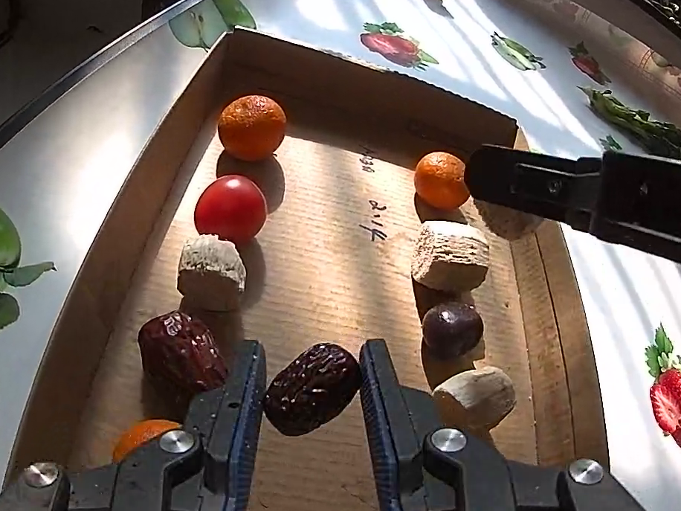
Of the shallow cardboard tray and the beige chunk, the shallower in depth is the beige chunk.
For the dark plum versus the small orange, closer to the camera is the dark plum.
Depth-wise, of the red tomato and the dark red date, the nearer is the dark red date.
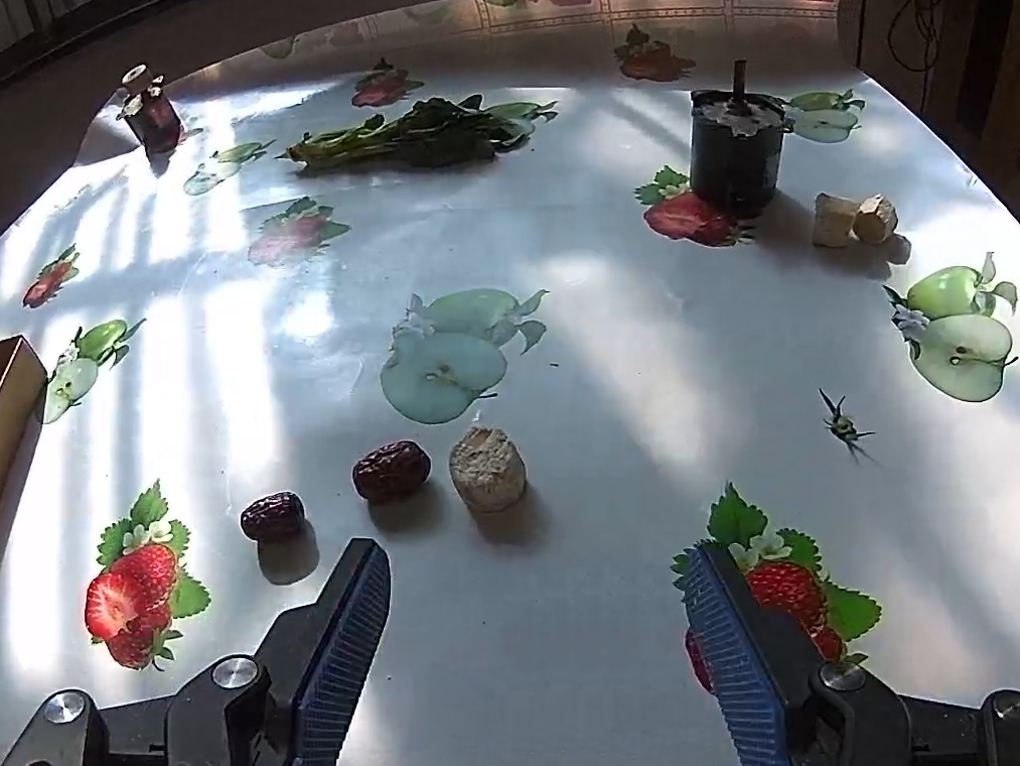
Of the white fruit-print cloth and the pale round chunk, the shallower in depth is the pale round chunk.
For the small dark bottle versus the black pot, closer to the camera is the black pot.
